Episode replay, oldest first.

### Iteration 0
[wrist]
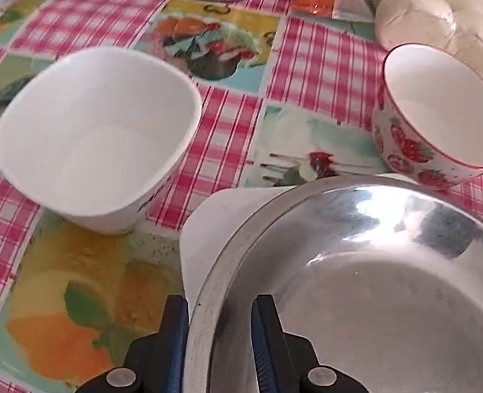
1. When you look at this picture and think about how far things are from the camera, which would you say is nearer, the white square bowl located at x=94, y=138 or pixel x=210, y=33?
the white square bowl located at x=94, y=138

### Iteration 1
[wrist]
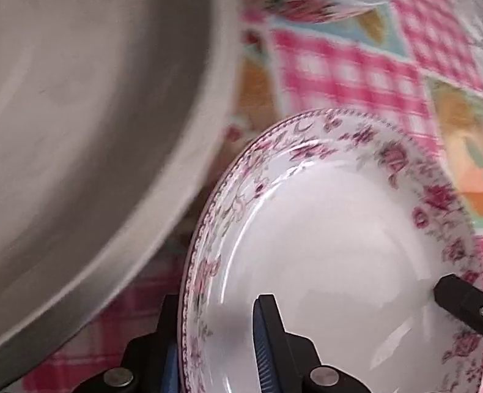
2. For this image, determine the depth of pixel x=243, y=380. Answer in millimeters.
roughly 126 mm

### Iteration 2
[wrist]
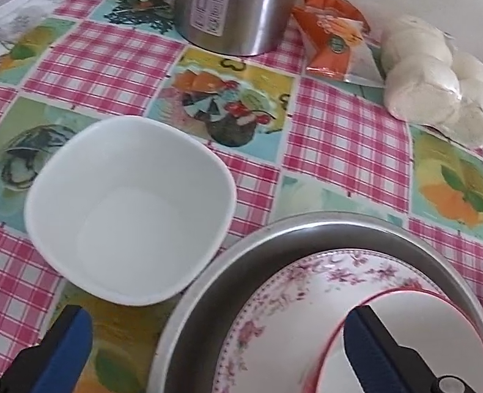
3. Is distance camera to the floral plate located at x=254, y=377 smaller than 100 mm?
no
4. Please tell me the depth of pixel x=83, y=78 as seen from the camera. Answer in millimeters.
roughly 314 mm

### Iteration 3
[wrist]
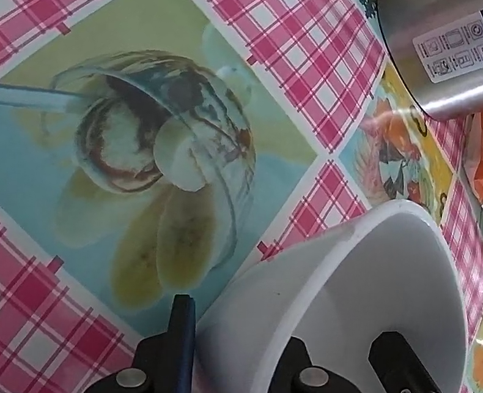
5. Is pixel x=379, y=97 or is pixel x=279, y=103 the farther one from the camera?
pixel x=379, y=97
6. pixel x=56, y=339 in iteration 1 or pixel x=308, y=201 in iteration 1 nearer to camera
pixel x=56, y=339 in iteration 1

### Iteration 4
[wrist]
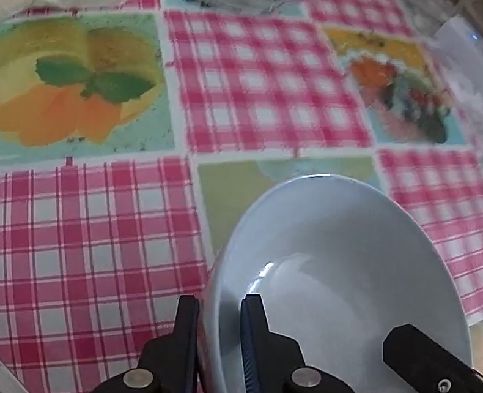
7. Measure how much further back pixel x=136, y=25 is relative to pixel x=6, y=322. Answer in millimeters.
roughly 89 mm
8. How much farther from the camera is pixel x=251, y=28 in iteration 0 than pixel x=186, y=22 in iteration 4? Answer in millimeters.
95 mm

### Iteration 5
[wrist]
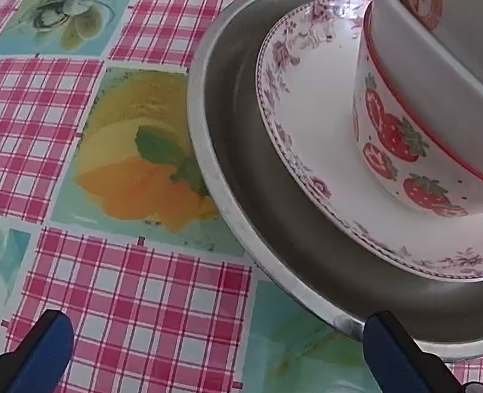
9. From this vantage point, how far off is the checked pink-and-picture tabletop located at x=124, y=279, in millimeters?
roughly 189 mm
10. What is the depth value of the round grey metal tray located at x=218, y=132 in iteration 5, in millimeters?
roughly 154 mm
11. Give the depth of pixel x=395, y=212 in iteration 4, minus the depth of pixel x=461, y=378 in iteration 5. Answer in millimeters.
-31 mm
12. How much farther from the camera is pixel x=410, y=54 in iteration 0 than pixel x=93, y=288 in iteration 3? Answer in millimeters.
145 mm
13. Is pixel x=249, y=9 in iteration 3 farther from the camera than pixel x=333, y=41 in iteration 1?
no
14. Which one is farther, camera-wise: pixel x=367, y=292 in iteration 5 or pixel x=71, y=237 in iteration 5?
pixel x=71, y=237 in iteration 5
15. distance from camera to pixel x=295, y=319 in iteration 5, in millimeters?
roughly 185 mm
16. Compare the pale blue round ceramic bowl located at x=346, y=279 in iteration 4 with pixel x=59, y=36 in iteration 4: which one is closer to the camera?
the pale blue round ceramic bowl located at x=346, y=279 in iteration 4
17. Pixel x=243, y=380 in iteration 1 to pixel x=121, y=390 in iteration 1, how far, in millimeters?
roughly 67 mm
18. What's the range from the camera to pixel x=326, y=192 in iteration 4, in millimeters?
roughly 140 mm
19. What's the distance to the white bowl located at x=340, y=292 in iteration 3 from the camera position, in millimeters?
roughly 149 mm
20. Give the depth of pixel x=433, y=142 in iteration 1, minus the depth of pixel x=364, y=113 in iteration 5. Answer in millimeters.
80 mm
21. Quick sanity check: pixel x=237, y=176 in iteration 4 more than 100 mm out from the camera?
yes
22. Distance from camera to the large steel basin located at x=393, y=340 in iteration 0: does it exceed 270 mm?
no
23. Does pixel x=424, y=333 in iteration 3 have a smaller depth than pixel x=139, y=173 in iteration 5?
yes
